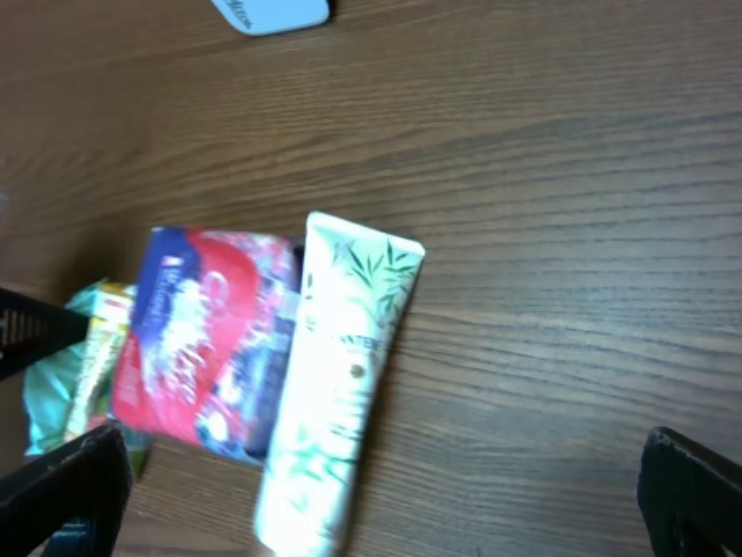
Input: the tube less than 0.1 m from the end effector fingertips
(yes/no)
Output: no
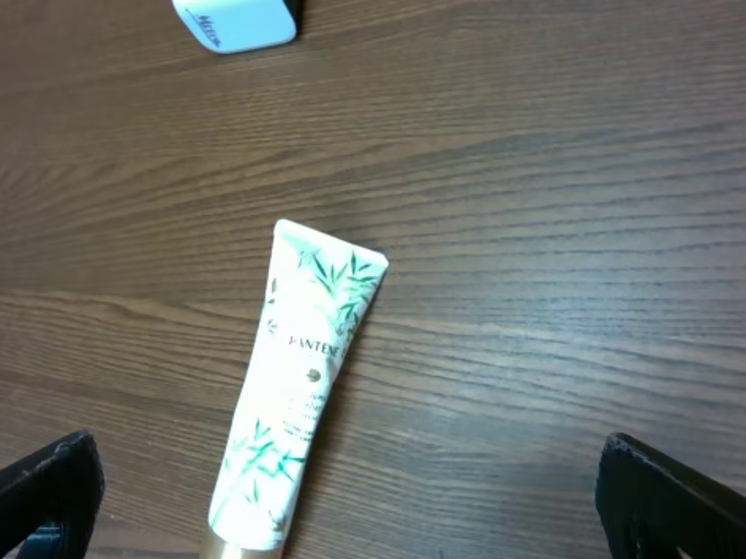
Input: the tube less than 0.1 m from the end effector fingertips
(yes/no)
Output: no
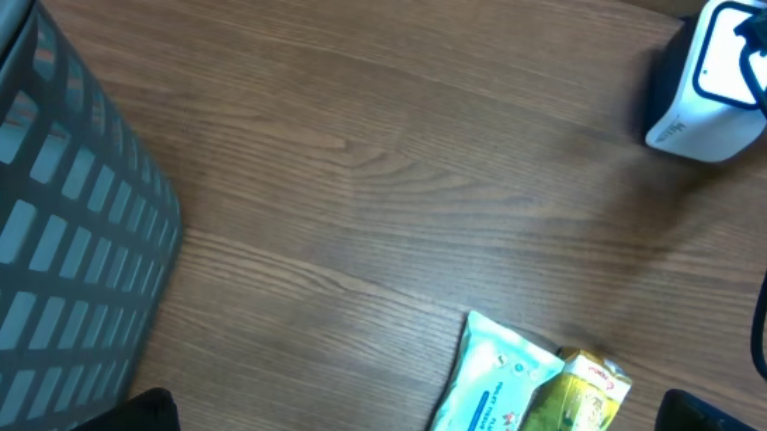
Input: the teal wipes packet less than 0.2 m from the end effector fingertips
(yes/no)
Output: no
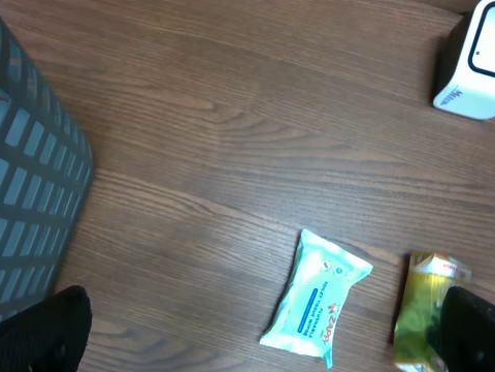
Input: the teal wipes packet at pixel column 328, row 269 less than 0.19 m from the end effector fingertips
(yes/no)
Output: no
